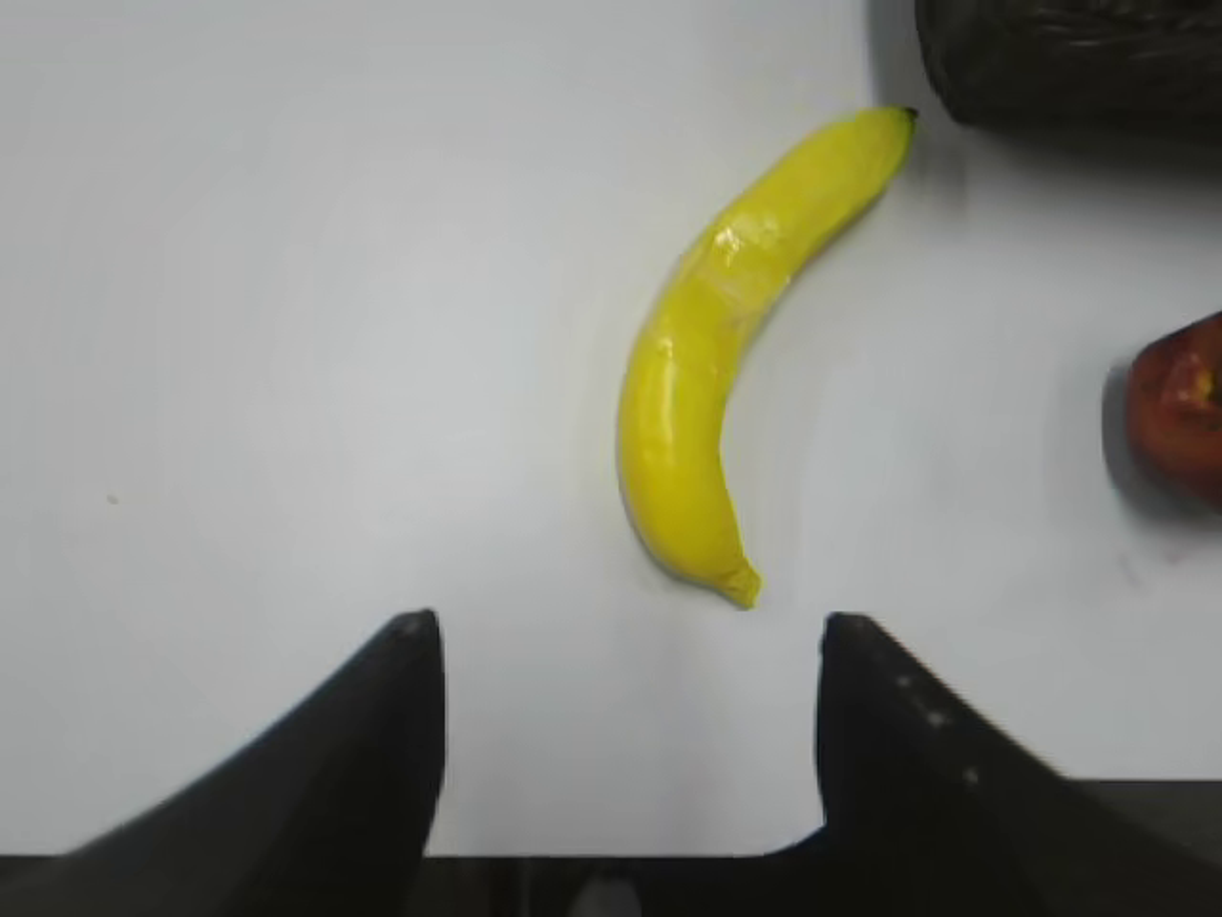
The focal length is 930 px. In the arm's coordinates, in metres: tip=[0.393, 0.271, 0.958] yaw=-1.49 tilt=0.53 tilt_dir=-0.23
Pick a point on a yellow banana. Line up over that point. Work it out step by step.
Yellow banana: pixel (736, 344)
Spot straight below the gripper: (519, 609)
Offset right in the image ≈ 0.062 m
Offset up in the image ≈ 0.084 m
Image right, in the arm's axes = (cos(yaw), sin(yaw)) = (cos(-1.49), sin(-1.49)) = (0.081, -0.997)
Image up, in the arm's axes = (-sin(yaw), cos(yaw)) = (0.997, 0.081)
Move = offset right × image right + offset up × image up = 0.062 × (0.081, -0.997) + 0.084 × (0.997, 0.081) = (0.089, -0.055) m
New position = tip + move = (0.393, 0.271) + (0.089, -0.055) = (0.482, 0.216) m
Length of the move = √(0.089² + (-0.055)²) = 0.105 m
Already lined up (within 0.02 m)? 0.105 ≥ 0.02, so no
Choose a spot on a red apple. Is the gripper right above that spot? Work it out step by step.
Red apple: pixel (1175, 405)
Spot straight below the gripper: (519, 609)
Offset right in the image ≈ 0.202 m
Offset up in the image ≈ 0.068 m
Image right, in the arm's axes = (cos(yaw), sin(yaw)) = (cos(-1.49), sin(-1.49)) = (0.081, -0.997)
Image up, in the arm's axes = (-sin(yaw), cos(yaw)) = (0.997, 0.081)
Move = offset right × image right + offset up × image up = 0.202 × (0.081, -0.997) + 0.068 × (0.997, 0.081) = (0.084, -0.196) m
New position = tip + move = (0.393, 0.271) + (0.084, -0.196) = (0.477, 0.075) m
Length of the move = √(0.084² + (-0.196)²) = 0.213 m
Lined up (within 0.02 m)? 0.213 ≥ 0.02, so no
